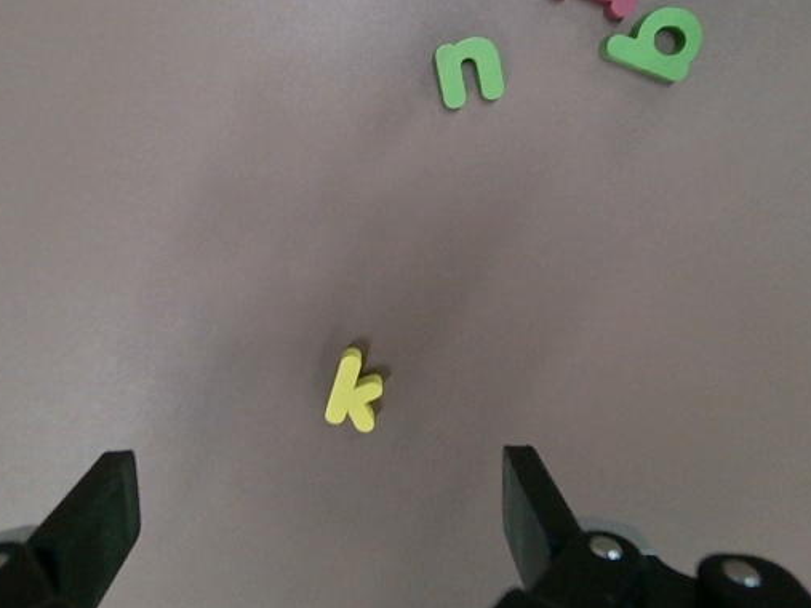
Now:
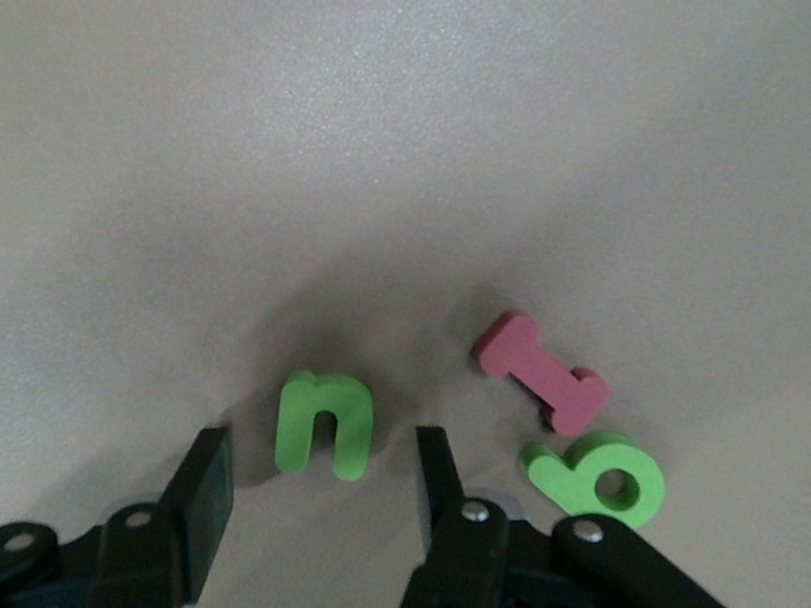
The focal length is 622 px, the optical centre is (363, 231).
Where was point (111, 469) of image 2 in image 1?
[346, 154]
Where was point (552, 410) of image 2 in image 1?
[610, 2]
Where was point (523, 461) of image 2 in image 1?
[602, 47]
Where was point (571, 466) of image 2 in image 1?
[634, 35]
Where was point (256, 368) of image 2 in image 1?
[413, 54]
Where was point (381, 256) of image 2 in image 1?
out of view
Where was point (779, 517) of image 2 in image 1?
[790, 25]
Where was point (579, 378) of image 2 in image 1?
out of view
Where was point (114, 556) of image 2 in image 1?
on the gripper
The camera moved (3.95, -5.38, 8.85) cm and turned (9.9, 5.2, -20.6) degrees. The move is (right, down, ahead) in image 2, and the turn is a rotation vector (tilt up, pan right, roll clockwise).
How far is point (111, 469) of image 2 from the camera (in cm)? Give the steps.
In image 1: (346, 154)
Lens distortion: small
With the camera's turn undone = (346, 154) rotated by (-9.9, -5.2, 20.6) degrees = (300, 248)
Parallax in y = 248 - 469 = -221 px
Pixels from centre = 248 - 231 = 17 px
Depth = (focal length × move down - pixels from centre × move ahead) / parallax = (622 × (-5.38) - 17 × 8.85) / (-221) = (-3346.36 - 150.45) / (-221) = -3496.81 / (-221) = 15.8 cm
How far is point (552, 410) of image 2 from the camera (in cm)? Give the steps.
In image 1: (610, 2)
Lens distortion: small
With the camera's turn undone = (610, 2) rotated by (-9.9, -5.2, 20.6) degrees = (582, 205)
Parallax in y = 205 - 410 = -205 px
Pixels from centre = 205 - 231 = -26 px
Depth = (focal length × move down - pixels from centre × move ahead) / parallax = (622 × (-5.38) - (-26) × 8.85) / (-205) = (-3346.36 - (-230.1)) / (-205) = -3116.26 / (-205) = 15.2 cm
